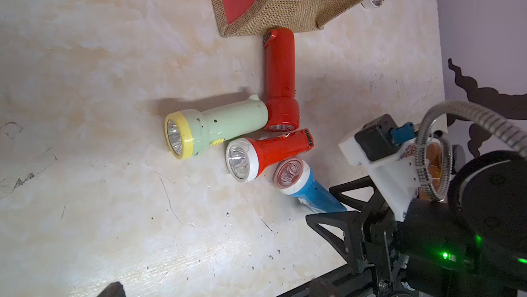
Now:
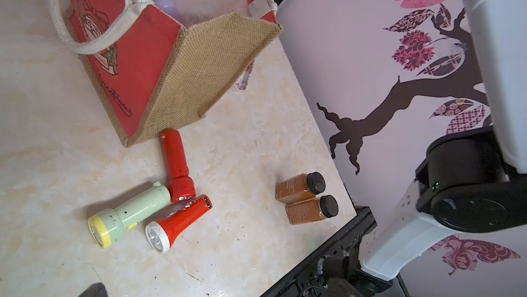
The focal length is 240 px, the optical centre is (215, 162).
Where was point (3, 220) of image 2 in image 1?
[64, 83]
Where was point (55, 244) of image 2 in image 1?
[122, 136]
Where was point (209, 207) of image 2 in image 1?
[310, 146]
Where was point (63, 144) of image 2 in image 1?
[148, 4]
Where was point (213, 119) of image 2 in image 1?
[329, 36]
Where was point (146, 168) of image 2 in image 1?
[240, 74]
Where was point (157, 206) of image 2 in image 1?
[250, 126]
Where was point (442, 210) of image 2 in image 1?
moved
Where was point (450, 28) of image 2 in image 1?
out of view
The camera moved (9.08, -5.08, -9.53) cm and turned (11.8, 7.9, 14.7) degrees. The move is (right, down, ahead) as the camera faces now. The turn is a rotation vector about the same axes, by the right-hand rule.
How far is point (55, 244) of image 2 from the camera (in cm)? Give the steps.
In image 1: (122, 136)
Lens distortion: small, but non-square pixels can throw off triangulation
Depth ~ 31.9 cm
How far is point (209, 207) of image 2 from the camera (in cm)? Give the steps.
In image 1: (310, 146)
Lens distortion: small
Without the rotation = (310, 146) rotated by (-11.8, -7.9, -14.7) degrees = (273, 176)
Parallax in x = 273 - 209 = 64 px
Pixels from centre = 273 - 215 = 58 px
Depth = (focal length * move right - pixels from centre * move ahead) / parallax = (240 * 9.08 - 58 * (-9.53)) / 64 = (2179.2 - (-552.74)) / 64 = 2731.94 / 64 = 42.7 cm
